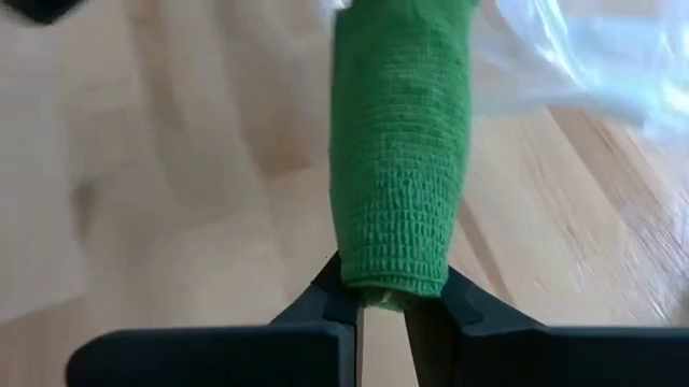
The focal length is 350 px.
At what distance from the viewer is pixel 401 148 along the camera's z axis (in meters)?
0.080

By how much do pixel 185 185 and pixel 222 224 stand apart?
29 mm

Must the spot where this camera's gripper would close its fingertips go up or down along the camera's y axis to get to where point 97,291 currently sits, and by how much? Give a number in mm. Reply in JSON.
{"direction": "down", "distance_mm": 25}

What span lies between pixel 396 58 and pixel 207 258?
12.7cm

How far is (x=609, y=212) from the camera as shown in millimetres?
193

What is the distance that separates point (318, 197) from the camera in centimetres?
18.1

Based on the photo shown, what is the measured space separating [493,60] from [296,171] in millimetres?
150

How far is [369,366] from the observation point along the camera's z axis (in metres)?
0.152

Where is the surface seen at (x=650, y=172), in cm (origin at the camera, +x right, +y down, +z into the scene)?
(17.8, -1.3, 20.5)

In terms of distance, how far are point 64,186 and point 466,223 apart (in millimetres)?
204

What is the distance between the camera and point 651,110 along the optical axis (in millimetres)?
224

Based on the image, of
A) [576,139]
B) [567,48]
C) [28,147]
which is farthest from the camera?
[567,48]

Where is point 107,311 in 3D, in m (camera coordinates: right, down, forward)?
(-0.107, 0.051, 0.151)

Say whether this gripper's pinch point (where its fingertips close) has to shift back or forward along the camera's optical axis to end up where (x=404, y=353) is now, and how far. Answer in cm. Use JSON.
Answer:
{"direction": "forward", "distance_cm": 4.6}

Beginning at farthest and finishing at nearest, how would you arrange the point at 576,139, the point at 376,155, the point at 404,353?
1. the point at 576,139
2. the point at 404,353
3. the point at 376,155

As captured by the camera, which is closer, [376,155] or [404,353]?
[376,155]

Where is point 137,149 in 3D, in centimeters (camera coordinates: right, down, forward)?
(-11.2, -2.3, 18.1)

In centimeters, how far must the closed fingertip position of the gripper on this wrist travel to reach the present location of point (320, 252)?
6.6

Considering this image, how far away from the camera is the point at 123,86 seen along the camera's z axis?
0.195 meters

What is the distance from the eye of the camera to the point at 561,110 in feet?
0.713

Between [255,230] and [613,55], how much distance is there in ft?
0.871

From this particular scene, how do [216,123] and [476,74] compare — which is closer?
[216,123]

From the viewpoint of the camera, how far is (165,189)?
175 millimetres

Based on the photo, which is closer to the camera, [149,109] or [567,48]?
[149,109]

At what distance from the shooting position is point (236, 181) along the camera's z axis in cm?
18.0

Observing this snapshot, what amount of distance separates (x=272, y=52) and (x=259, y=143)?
0.213 feet

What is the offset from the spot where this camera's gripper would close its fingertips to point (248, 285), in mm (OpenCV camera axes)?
(-58, 24, 52)
